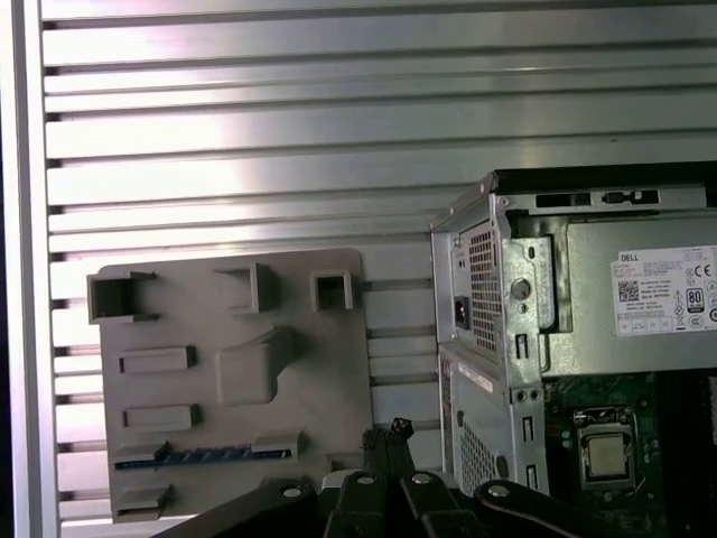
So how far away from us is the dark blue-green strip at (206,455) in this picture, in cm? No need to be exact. 35 centimeters
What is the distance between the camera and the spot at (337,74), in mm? 380 millimeters
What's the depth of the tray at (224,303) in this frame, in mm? 364 millimeters
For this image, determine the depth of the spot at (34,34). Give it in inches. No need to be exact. 15 inches
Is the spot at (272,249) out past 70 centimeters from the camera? no
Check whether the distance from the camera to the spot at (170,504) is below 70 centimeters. yes
